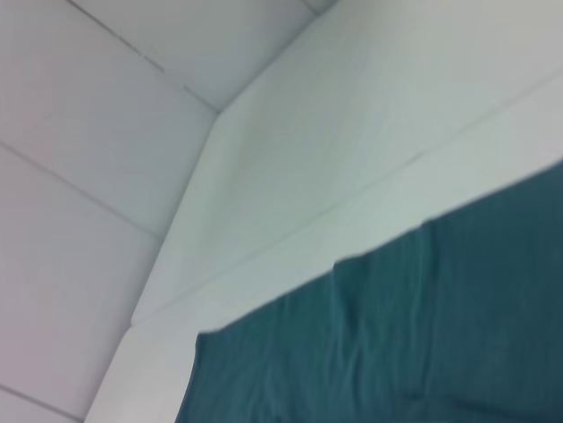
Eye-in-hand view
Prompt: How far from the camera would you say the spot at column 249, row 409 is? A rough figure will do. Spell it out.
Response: Five hundred twenty-seven millimetres

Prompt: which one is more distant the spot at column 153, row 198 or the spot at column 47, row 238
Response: The spot at column 153, row 198

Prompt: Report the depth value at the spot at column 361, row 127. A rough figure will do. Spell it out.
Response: Six hundred sixty-one millimetres

